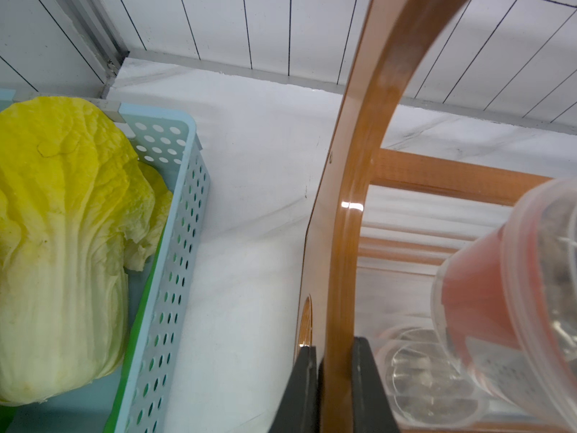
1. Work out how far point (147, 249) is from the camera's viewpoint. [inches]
9.7 in.
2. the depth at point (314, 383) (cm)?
6.6 cm.
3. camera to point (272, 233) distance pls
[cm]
28.2 cm.
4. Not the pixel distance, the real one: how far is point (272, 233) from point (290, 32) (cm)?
24.7 cm.
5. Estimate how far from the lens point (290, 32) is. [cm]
31.7 cm.
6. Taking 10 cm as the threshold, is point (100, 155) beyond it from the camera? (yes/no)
Yes.
